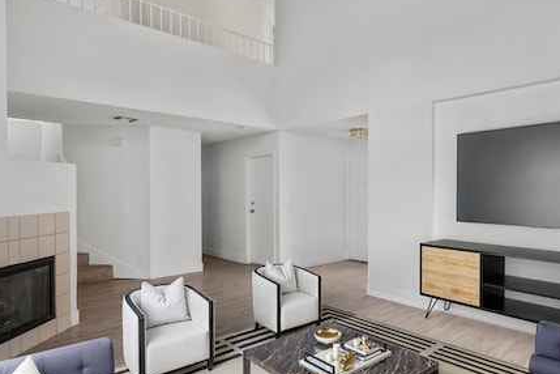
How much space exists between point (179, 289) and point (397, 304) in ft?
8.83

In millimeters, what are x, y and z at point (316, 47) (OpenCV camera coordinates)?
(578, -2082, 5828)

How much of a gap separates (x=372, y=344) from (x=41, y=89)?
13.8ft

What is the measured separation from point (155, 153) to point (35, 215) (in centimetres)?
262

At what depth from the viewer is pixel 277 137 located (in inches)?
258

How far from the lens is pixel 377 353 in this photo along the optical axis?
92.4 inches

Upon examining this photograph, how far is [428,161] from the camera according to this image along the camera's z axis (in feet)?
14.4

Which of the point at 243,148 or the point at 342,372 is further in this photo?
the point at 243,148

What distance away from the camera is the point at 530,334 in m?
3.44

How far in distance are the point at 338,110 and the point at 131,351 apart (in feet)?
12.9

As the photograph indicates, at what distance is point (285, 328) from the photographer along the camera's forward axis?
142 inches

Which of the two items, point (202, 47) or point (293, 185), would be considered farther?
point (293, 185)

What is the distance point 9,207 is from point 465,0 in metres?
4.78

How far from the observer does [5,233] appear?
11.4ft

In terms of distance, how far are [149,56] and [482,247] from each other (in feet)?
15.1

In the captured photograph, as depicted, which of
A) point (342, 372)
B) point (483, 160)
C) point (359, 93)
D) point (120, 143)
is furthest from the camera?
point (120, 143)

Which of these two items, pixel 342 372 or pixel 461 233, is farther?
pixel 461 233

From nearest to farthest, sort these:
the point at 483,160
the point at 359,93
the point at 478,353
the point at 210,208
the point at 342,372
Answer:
the point at 342,372
the point at 478,353
the point at 483,160
the point at 359,93
the point at 210,208

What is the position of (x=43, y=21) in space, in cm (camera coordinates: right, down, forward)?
(-245, -173, 446)

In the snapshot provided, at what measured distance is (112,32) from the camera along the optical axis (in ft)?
16.2

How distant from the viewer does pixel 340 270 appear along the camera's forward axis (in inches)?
256

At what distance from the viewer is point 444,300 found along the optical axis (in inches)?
151

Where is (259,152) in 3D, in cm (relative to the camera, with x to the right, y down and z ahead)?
(-33, -61, 696)
